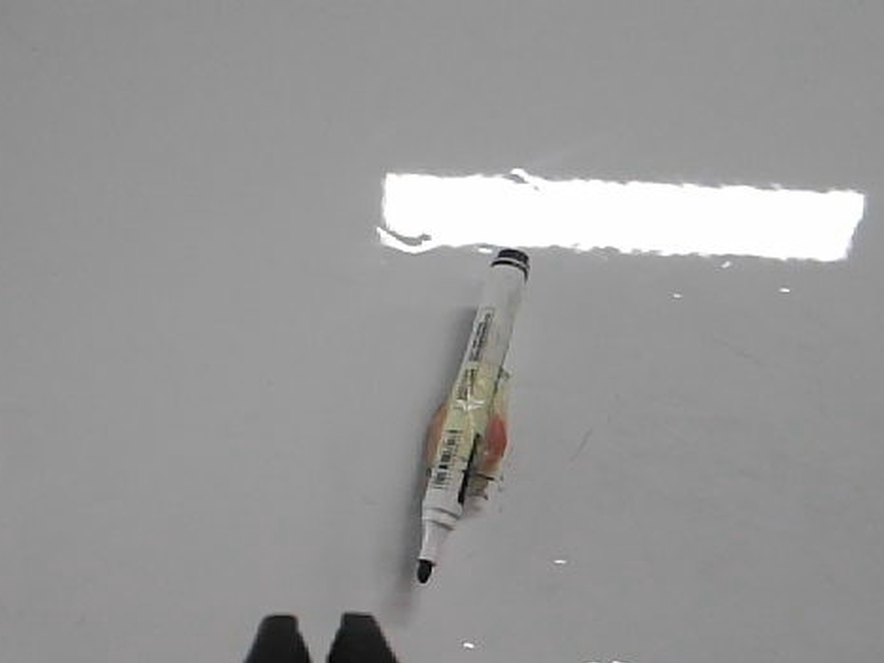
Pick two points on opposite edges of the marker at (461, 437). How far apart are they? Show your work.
Real span ≈ 13.3 cm
Edge pixels: (419, 580), (518, 251)
Span in the image = √((518 - 419)² + (580 - 251)²) = 344 px
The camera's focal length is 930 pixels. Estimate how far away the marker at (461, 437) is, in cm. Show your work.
Depth = focal length × real span / span in the image = 930 × 13.3 / 344 = 36.0 cm
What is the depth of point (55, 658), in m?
0.330
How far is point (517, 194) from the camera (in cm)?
41.2
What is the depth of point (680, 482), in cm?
36.9
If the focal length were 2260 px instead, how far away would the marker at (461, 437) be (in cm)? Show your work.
Depth = focal length × real span / span in the image = 2260 × 13.3 / 344 = 87.4 cm
